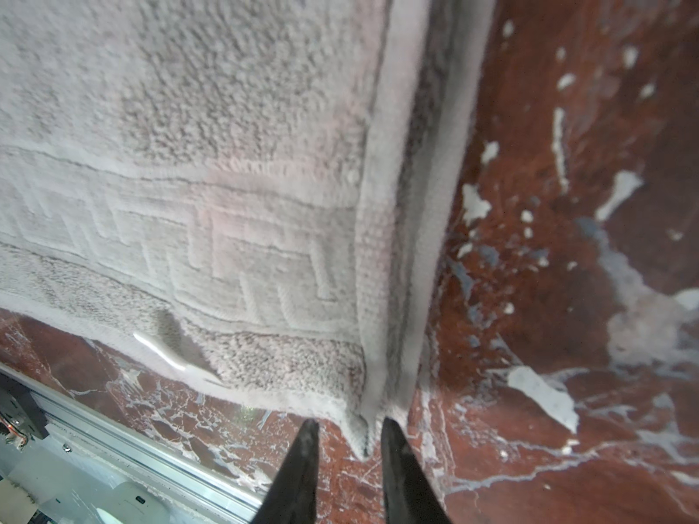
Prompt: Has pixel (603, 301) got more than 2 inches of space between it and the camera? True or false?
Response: true

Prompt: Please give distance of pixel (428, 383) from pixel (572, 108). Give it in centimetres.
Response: 8.4 centimetres

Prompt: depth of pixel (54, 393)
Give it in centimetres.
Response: 24.9 centimetres

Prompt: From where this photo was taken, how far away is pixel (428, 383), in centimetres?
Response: 10.4 centimetres

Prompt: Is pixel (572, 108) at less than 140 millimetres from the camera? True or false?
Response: true

